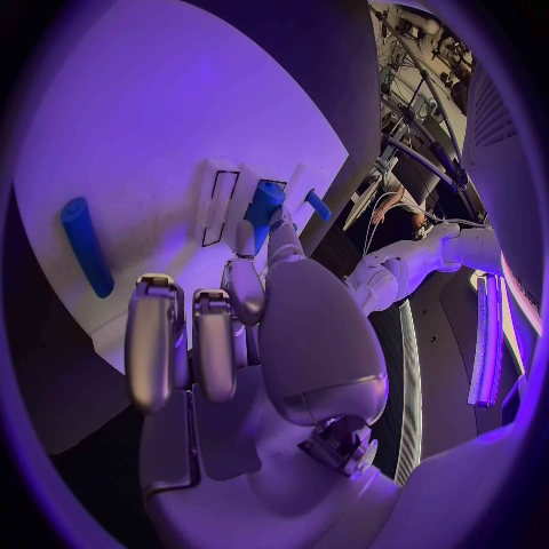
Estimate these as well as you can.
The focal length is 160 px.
<question>Range to pixel [249, 133], in cm? Round it.</question>
<answer>9 cm</answer>
<question>Based on this photo, what's the distance between pixel [224, 174] and pixel [174, 184], in cm? Round it.</question>
<answer>3 cm</answer>
<question>Length of the straight line joining pixel [340, 109] and pixel [386, 253], in cm? Round it.</question>
<answer>28 cm</answer>
<question>How far is pixel [268, 137] from where the picture was taken, in cm? Round it.</question>
<answer>11 cm</answer>
<question>How far does the camera sit from pixel [386, 253], in cm? Round it.</question>
<answer>31 cm</answer>
<question>For the log: distance between pixel [268, 137] and pixel [333, 117], in cm? Round it.</question>
<answer>11 cm</answer>
